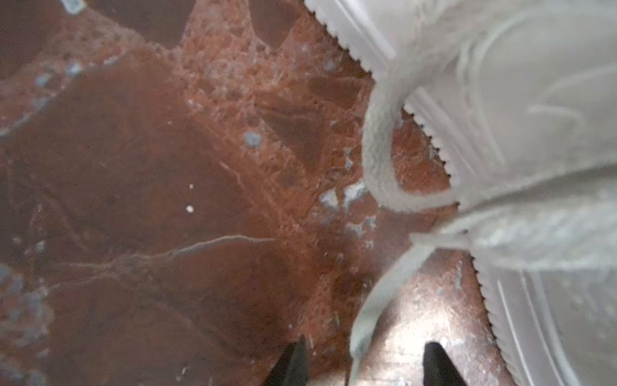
<question>Depth to the spot at pixel x=487, y=353, please.</question>
<answer>Around 11.3 centimeters.</answer>
<question>Camera distance of the spot at pixel x=165, y=173?</question>
<answer>10.5 centimeters or so.</answer>
<question>Which is nearer to us in this shot, the spot at pixel x=392, y=286 or the spot at pixel x=436, y=366?</question>
<answer>That would be the spot at pixel x=436, y=366.</answer>
<question>From where this photo was taken, how far away is the spot at pixel x=8, y=138?</question>
<answer>Around 10.4 centimeters.</answer>
<question>how far away is the spot at pixel x=293, y=289 from the camera in this shot</question>
<answer>Depth: 10.9 centimeters.</answer>
